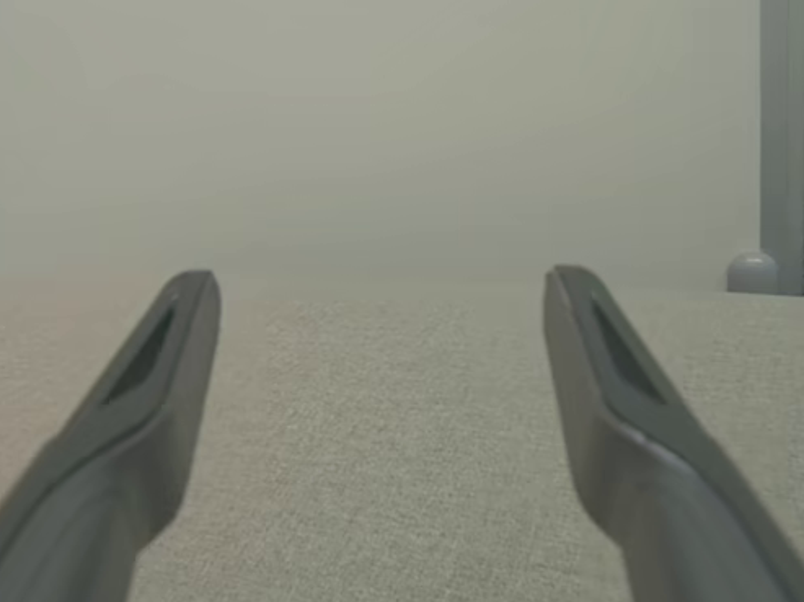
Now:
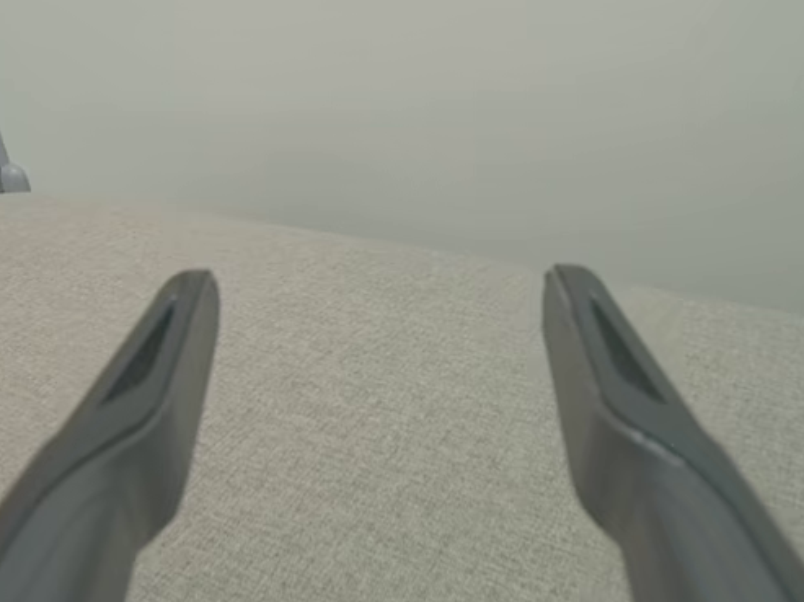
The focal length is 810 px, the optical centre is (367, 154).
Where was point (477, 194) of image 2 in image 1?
[387, 224]
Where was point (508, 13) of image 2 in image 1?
[390, 56]
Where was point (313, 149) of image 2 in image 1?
[232, 202]
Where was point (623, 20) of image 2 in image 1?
[491, 50]
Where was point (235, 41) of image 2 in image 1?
[145, 110]
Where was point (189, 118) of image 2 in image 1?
[110, 188]
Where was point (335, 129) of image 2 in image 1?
[249, 181]
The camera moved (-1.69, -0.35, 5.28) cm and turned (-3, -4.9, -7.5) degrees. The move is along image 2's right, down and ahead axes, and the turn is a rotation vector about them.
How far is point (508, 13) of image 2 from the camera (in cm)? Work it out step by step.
In image 1: (390, 56)
Lens distortion: small
Corrected for the turn = (390, 56) rotated by (3, 4.9, 7.5) degrees = (476, 20)
Parallax in x = 476 - 508 = -32 px
Pixels from centre = 476 - 367 = 109 px
Depth = (focal length · move right - pixels from centre · move ahead) / parallax = (810 · (-1.69) - 109 · 5.28) / (-32) = (-1368.9 - 575.52) / (-32) = -1944.42 / (-32) = 60.8 cm
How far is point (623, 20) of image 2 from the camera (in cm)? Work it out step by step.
In image 1: (491, 50)
Lens distortion: small
Corrected for the turn = (491, 50) rotated by (3, 4.9, 7.5) degrees = (580, 27)
Parallax in x = 580 - 623 = -43 px
Pixels from centre = 580 - 367 = 213 px
Depth = (focal length · move right - pixels from centre · move ahead) / parallax = (810 · (-1.69) - 213 · 5.28) / (-43) = (-1368.9 - 1124.64) / (-43) = -2493.54 / (-43) = 58.0 cm
